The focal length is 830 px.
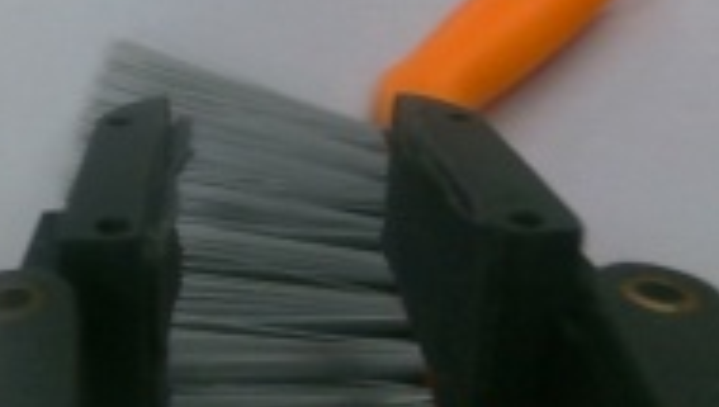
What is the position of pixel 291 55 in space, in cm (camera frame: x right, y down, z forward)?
(-1.7, -3.6, 19.9)

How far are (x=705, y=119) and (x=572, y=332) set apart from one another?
0.139m

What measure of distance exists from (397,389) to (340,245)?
0.031 metres

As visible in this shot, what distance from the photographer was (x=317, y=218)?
0.167 m

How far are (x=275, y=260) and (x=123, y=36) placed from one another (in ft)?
0.252

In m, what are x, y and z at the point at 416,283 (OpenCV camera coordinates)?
(0.006, 0.009, 0.095)

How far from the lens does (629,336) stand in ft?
0.228

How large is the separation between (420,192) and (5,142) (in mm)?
114

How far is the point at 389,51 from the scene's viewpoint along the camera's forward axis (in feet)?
0.667

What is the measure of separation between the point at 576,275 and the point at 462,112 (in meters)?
0.032

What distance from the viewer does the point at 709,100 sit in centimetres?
20.4

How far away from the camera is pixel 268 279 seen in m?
0.156

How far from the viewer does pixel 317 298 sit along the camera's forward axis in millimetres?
154

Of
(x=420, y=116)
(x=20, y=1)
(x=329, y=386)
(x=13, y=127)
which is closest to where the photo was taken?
(x=420, y=116)

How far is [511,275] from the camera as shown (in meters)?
0.079

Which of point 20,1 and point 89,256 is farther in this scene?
point 20,1

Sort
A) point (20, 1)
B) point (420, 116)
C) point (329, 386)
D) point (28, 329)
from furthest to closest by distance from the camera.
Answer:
point (20, 1) > point (329, 386) > point (420, 116) > point (28, 329)

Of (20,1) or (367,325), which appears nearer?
(367,325)

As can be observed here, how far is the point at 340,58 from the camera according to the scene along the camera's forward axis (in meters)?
0.200

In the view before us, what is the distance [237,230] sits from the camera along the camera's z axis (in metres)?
0.162

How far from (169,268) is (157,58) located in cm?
12.3

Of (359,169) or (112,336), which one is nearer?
(112,336)

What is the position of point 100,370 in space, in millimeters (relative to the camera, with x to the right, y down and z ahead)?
(-24, 16, 77)
